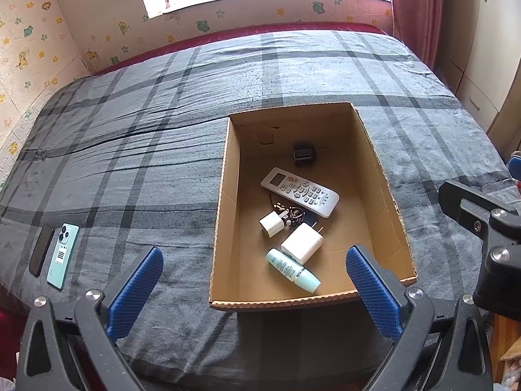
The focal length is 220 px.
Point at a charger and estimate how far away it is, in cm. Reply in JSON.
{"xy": [305, 240], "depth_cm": 30.6}
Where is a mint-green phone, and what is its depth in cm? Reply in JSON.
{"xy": [68, 234], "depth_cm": 39.0}
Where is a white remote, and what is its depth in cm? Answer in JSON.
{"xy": [313, 196], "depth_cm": 34.7}
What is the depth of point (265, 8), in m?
0.992
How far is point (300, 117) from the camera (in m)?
0.365
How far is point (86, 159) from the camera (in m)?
0.550
